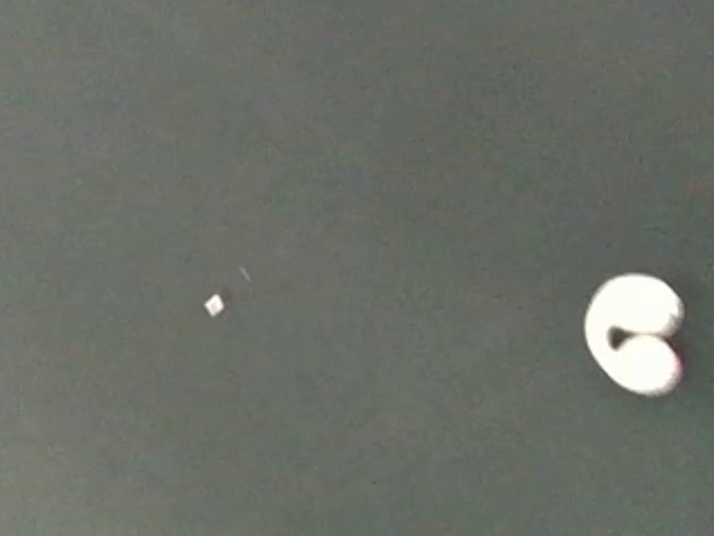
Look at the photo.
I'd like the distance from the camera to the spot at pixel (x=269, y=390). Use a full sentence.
The spot at pixel (x=269, y=390) has a depth from the camera of 0.303 meters.
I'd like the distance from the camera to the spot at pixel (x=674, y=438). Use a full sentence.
The spot at pixel (x=674, y=438) has a depth from the camera of 0.260 meters.
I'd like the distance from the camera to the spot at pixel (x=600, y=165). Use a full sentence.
The spot at pixel (x=600, y=165) has a depth from the camera of 0.298 meters.
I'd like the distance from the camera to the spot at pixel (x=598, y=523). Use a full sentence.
The spot at pixel (x=598, y=523) has a depth from the camera of 0.257 meters.
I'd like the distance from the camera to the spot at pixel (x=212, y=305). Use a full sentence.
The spot at pixel (x=212, y=305) has a depth from the camera of 0.323 meters.
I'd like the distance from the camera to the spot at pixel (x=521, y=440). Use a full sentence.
The spot at pixel (x=521, y=440) has a depth from the camera of 0.272 meters.
